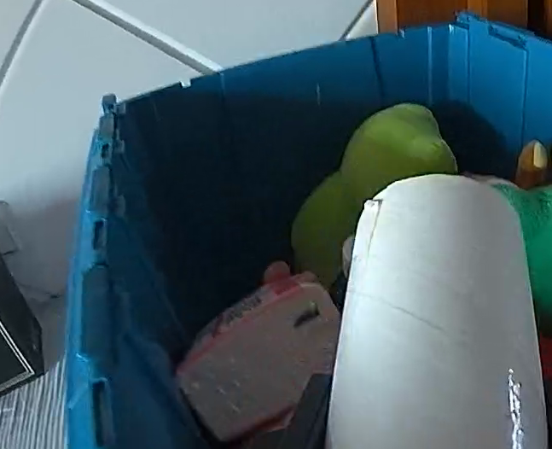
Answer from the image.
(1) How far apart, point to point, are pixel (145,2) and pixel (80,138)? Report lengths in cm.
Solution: That's roughly 19.6 cm.
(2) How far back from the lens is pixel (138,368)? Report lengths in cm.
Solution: I'd say 20.8 cm.
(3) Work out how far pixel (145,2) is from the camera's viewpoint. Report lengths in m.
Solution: Close to 0.633 m.
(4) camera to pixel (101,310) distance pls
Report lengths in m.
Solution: Depth: 0.208 m.
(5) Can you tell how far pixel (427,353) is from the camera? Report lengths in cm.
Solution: Depth: 8.9 cm.
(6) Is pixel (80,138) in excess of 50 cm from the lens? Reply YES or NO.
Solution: YES
